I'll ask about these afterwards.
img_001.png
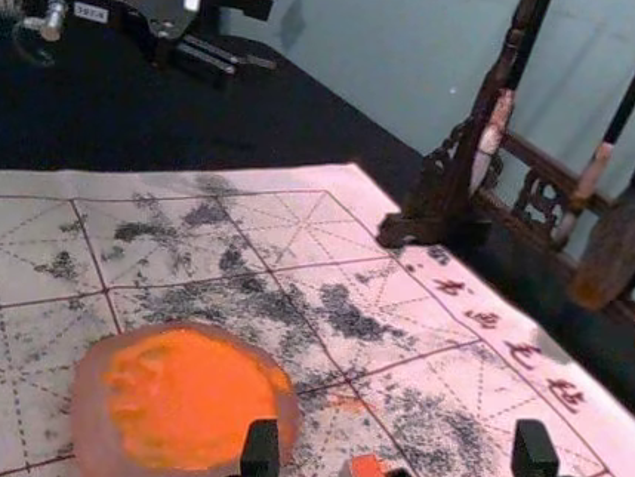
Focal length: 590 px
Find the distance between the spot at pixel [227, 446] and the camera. ~0.230 m
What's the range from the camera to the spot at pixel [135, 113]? ~0.544 m
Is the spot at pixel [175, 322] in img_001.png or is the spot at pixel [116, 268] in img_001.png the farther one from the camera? The spot at pixel [116, 268] in img_001.png
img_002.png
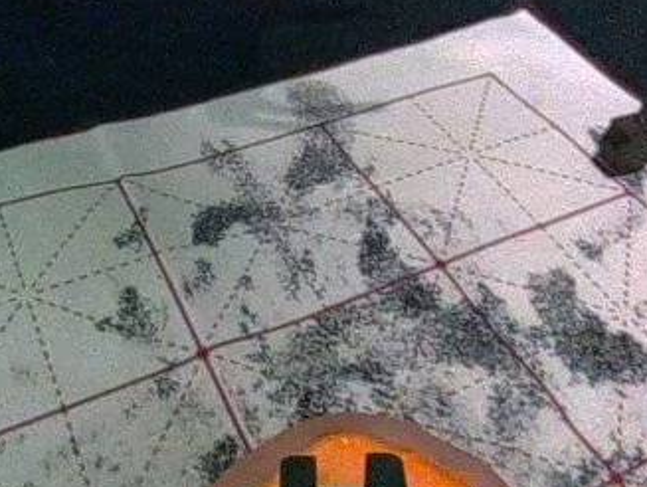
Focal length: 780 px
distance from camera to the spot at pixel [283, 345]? ~0.274 m
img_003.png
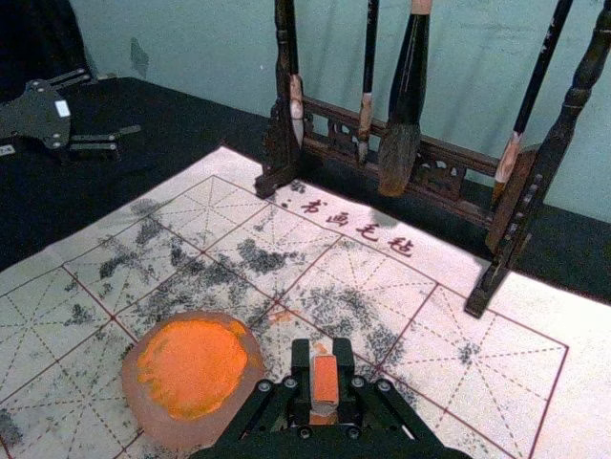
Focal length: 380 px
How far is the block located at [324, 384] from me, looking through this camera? ~0.144 m
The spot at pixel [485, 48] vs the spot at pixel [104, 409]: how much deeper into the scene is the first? ~0.094 m
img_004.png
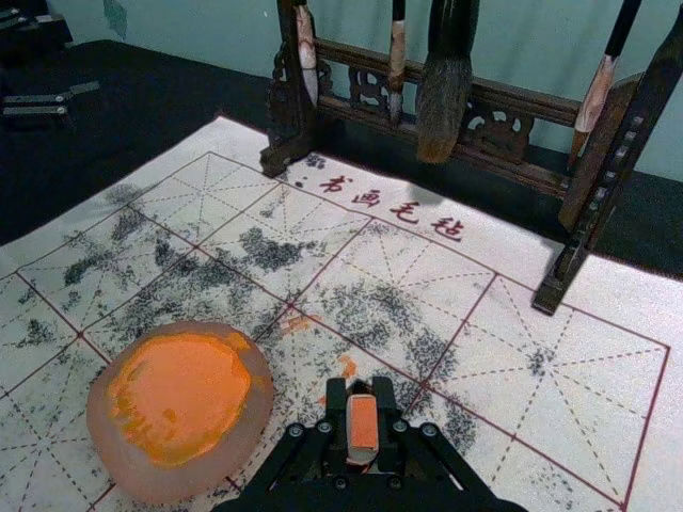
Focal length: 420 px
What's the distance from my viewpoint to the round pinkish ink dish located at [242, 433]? ~0.207 m
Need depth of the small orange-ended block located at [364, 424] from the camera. ~0.138 m
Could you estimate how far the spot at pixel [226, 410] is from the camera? ~0.211 m
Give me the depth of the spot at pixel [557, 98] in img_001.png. ~0.478 m
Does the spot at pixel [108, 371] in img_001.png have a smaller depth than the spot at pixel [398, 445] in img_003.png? No
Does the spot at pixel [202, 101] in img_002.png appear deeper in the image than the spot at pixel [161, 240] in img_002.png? Yes
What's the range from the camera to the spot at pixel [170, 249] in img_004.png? ~0.326 m
